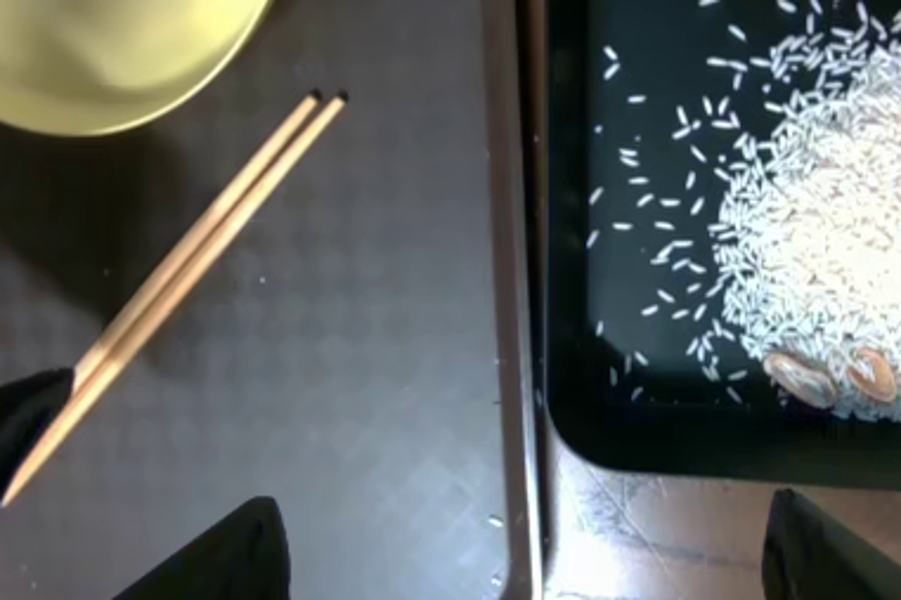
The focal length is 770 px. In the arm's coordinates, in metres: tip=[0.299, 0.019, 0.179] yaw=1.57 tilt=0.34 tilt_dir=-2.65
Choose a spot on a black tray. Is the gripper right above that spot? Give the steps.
Black tray: pixel (637, 379)
Spot straight below the gripper: (599, 310)
Offset right in the picture ~ 0.014 m
Offset up in the picture ~ -0.025 m
Picture right, in the arm's axes = (cos(yaw), sin(yaw)) = (cos(1.57), sin(1.57)) = (0.001, 1.000)
Picture up, in the arm's axes = (-sin(yaw), cos(yaw)) = (-1.000, 0.001)
Move = offset right * picture right + offset up * picture up = 0.014 * (0.001, 1.000) + (-0.025) * (-1.000, 0.001) = (0.025, 0.014) m
Target = tip + move = (0.299, 0.019) + (0.025, 0.014) = (0.324, 0.033) m
Length of the move = sqrt(0.025**2 + 0.014**2) = 0.029 m
Lined up (within 0.02 m)? 0.029 >= 0.02, so no
